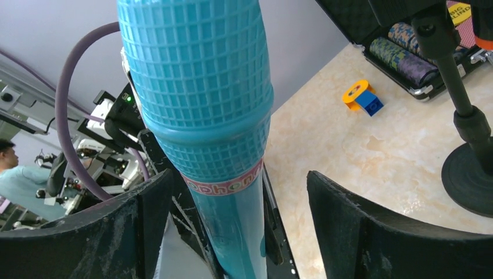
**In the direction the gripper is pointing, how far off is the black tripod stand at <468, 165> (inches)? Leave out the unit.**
4.3

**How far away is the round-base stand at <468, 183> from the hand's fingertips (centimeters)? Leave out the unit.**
34.4

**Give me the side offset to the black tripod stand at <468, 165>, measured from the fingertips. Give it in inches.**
11.8 right

